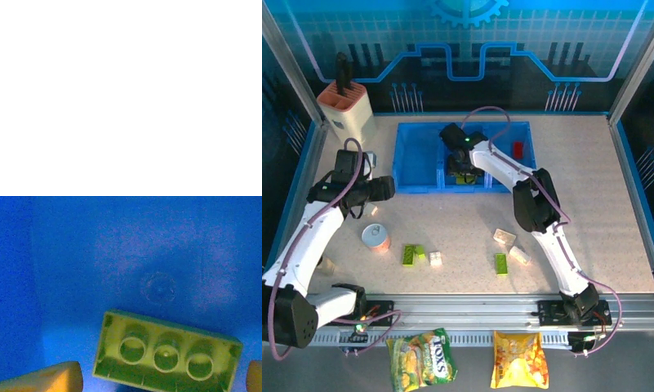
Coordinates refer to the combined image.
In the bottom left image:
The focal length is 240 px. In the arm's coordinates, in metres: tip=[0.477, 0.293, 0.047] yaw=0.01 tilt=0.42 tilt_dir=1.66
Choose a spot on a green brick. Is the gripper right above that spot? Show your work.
Green brick: at (166, 358)
Spot straight below the gripper: (164, 364)
Offset right in the image ~ 0.001 m
Offset up in the image ~ 0.001 m
Image right, in the arm's axes = (cos(yaw), sin(yaw)) = (cos(0.01), sin(0.01)) = (1.000, 0.010)
Image up, in the arm's axes = (-sin(yaw), cos(yaw)) = (-0.010, 1.000)
Move = offset right * image right + offset up * image up = 0.001 * (1.000, 0.010) + 0.001 * (-0.010, 1.000) = (0.001, 0.001) m
New position = tip + move = (0.477, 0.293) + (0.001, 0.001) = (0.478, 0.294) m
Distance to move = sqrt(0.001**2 + 0.001**2) = 0.001 m
Lined up (within 0.02 m)? 0.001 < 0.02, so yes
